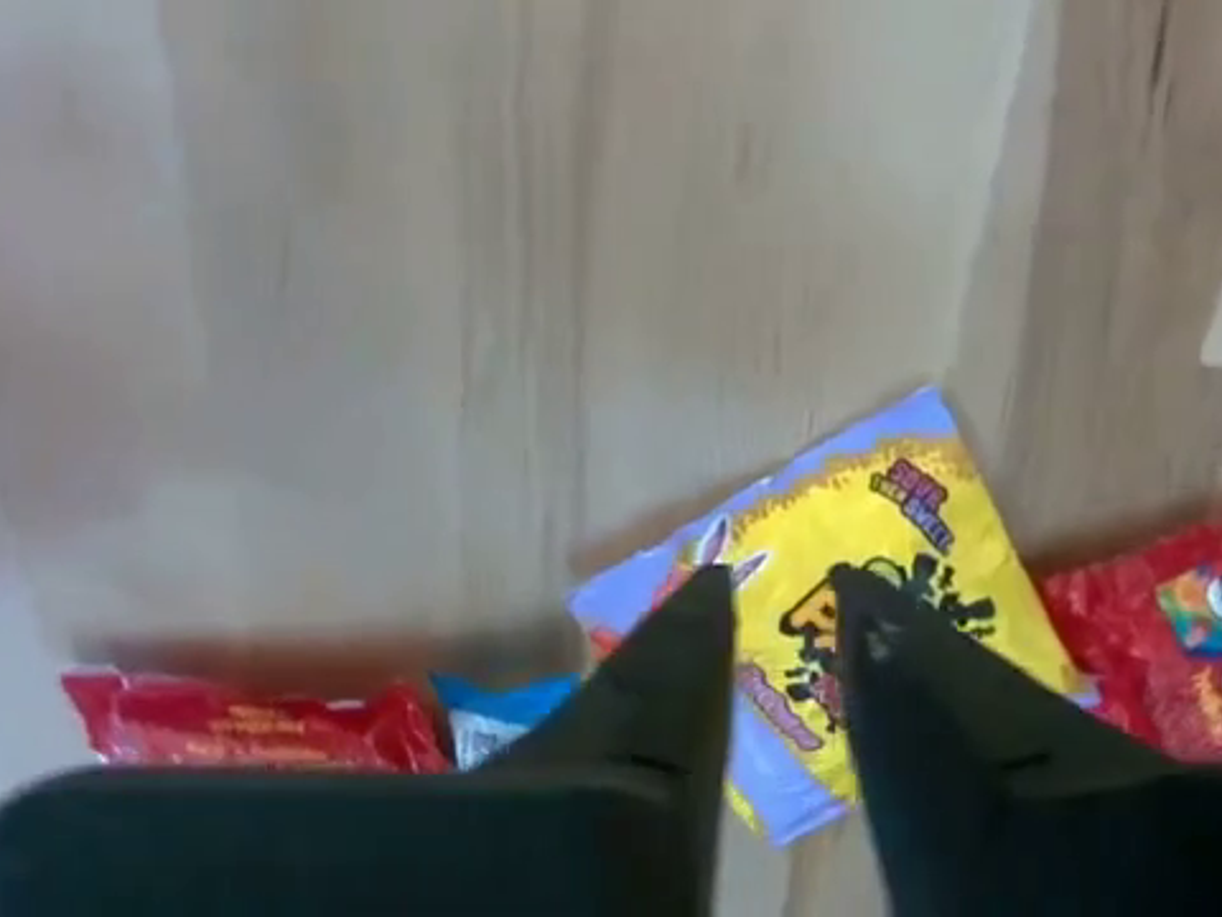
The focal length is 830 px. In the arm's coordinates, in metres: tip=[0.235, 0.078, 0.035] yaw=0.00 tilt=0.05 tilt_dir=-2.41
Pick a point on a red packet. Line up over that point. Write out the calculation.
Red packet: pixel (161, 717)
Where the gripper would land: (783, 469)
Offset right in the picture ≈ -0.129 m
Offset up in the picture ≈ -0.054 m
Picture right, in the arm's axes = (cos(yaw), sin(yaw)) = (cos(0.00), sin(0.00)) = (1.000, 0.000)
Picture up, in the arm's axes = (-sin(yaw), cos(yaw)) = (0.000, 1.000)
Move = offset right × picture right + offset up × picture up = -0.129 × (1.000, 0.000) + (-0.054) × (0.000, 1.000) = (-0.129, -0.054) m
New position = tip + move = (0.235, 0.078) + (-0.129, -0.054) = (0.106, 0.024) m
Distance to move = √((-0.129)² + (-0.054)²) = 0.140 m
Lined up to begin with (within 0.02 m)? 0.140 ≥ 0.02, so no
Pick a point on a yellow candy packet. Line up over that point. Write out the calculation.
Yellow candy packet: pixel (879, 505)
Where the gripper would land: (783, 469)
Offset right in the picture ≈ 0.018 m
Offset up in the picture ≈ -0.006 m
Picture right, in the arm's axes = (cos(yaw), sin(yaw)) = (cos(0.00), sin(0.00)) = (1.000, 0.000)
Picture up, in the arm's axes = (-sin(yaw), cos(yaw)) = (0.000, 1.000)
Move = offset right × picture right + offset up × picture up = 0.018 × (1.000, 0.000) + (-0.006) × (0.000, 1.000) = (0.018, -0.006) m
New position = tip + move = (0.235, 0.078) + (0.018, -0.006) = (0.253, 0.072) m
Distance to move = √(0.018² + (-0.006)²) = 0.019 m
Lined up to begin with (within 0.02 m)? 0.019 < 0.02, so yes
